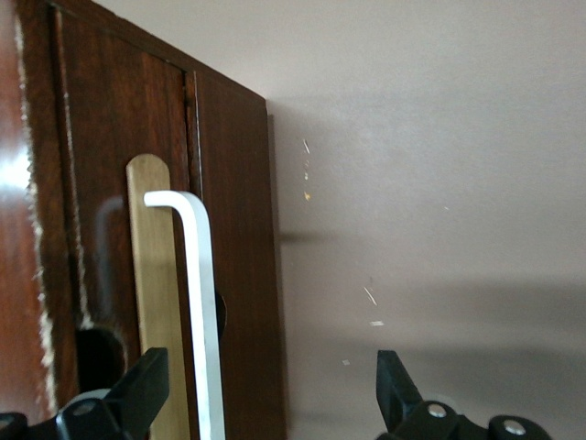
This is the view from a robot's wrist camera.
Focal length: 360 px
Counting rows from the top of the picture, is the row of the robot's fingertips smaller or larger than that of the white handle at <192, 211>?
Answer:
larger
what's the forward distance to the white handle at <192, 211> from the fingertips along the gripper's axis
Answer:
approximately 2.0 centimetres
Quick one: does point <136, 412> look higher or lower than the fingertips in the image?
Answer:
lower
